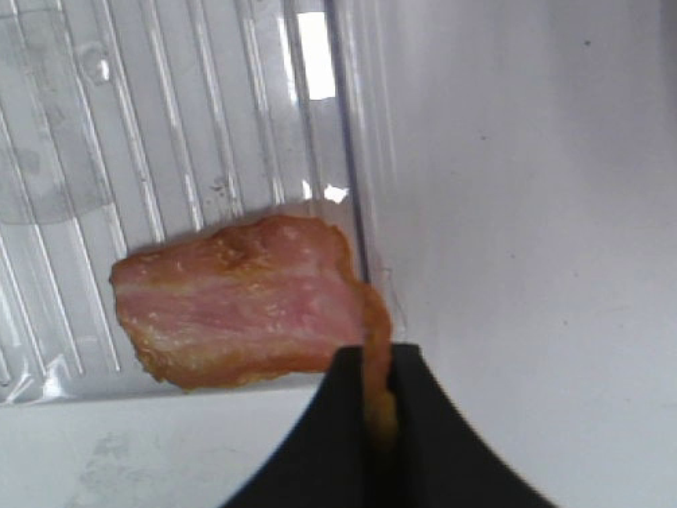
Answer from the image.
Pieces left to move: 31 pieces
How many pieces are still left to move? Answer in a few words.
31 pieces

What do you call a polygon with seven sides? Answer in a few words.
a heptagon

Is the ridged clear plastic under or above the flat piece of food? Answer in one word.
under

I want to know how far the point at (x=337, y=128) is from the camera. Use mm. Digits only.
160

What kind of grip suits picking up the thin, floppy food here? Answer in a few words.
a gentle, light pinch

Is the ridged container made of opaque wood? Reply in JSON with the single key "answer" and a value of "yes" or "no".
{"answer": "no"}

